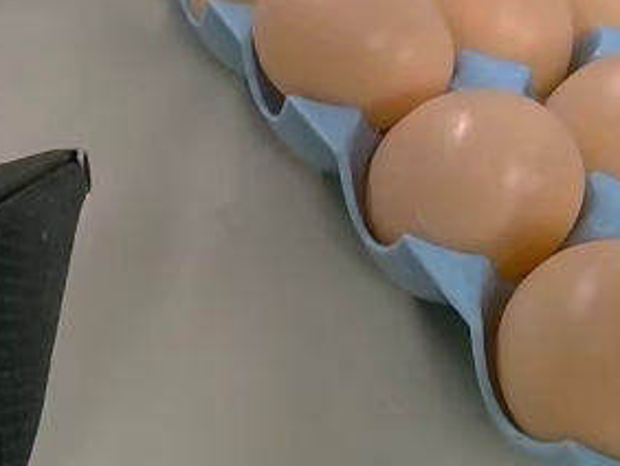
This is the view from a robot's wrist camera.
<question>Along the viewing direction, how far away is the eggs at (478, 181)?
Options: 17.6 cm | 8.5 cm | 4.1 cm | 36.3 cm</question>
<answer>17.6 cm</answer>
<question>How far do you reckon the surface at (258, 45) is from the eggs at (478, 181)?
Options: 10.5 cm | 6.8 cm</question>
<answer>6.8 cm</answer>
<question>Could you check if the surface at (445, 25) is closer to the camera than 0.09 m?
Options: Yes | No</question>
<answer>No</answer>
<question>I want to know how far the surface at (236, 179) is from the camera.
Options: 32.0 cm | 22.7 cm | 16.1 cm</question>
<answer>22.7 cm</answer>
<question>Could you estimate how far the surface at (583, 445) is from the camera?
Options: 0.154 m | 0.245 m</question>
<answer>0.154 m</answer>
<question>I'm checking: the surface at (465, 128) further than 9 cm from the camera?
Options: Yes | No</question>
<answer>Yes</answer>
